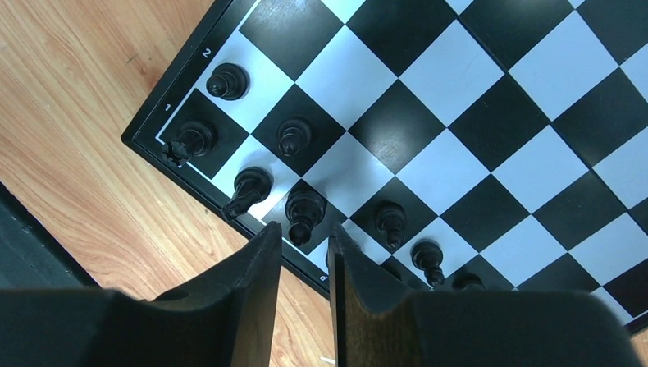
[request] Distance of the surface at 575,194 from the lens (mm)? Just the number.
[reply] 169
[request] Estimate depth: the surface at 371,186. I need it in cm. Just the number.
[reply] 17.1
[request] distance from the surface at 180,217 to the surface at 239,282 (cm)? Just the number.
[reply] 13.3
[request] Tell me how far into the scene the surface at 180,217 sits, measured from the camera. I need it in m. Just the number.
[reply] 0.201
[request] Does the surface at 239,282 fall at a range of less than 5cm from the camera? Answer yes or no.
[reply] no
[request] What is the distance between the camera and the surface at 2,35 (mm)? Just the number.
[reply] 165
